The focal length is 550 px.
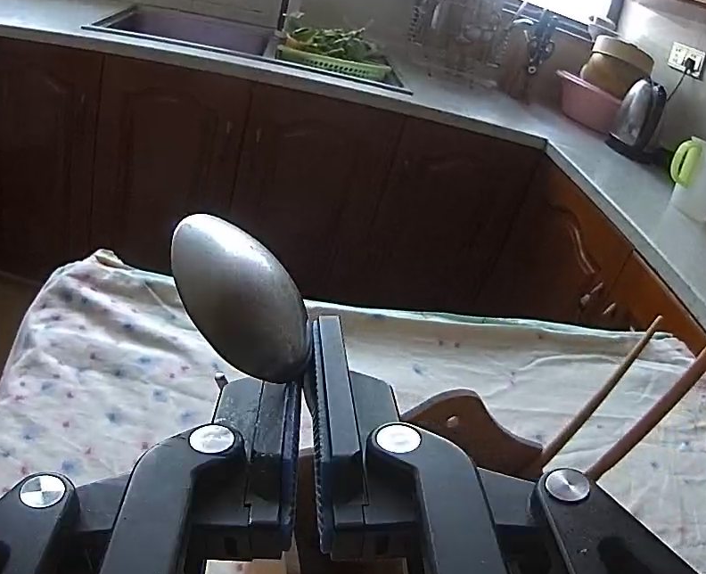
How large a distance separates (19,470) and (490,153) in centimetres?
119.2

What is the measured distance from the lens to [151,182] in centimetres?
124.0

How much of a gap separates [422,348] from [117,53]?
0.952 metres

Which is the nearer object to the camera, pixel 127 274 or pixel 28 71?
pixel 127 274

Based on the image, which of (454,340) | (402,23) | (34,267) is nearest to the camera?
(454,340)

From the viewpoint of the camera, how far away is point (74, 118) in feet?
3.682

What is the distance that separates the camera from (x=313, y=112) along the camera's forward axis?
1.178 meters

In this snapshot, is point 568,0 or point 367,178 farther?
point 568,0

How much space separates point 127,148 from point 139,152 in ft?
0.106

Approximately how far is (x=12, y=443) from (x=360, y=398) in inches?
13.54

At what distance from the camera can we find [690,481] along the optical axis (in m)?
0.472

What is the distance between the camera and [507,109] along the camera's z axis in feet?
4.638

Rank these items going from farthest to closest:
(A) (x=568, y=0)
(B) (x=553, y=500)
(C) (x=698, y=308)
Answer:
(A) (x=568, y=0) > (C) (x=698, y=308) > (B) (x=553, y=500)

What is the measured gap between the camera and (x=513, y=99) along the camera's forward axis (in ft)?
5.056

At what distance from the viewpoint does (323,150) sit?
4.045 feet

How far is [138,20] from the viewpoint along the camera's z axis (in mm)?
1330

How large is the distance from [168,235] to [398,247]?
58.3 centimetres

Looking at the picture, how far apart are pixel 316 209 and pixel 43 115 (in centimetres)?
70.8

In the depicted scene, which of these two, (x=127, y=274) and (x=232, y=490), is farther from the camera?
(x=127, y=274)

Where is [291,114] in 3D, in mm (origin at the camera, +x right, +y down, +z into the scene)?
(-136, -382, 1176)

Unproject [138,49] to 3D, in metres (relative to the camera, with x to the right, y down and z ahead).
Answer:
(-0.463, -0.506, 1.047)

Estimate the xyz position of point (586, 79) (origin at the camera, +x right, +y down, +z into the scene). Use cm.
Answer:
(74.1, -61.0, 151.6)

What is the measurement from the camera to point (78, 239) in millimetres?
1317
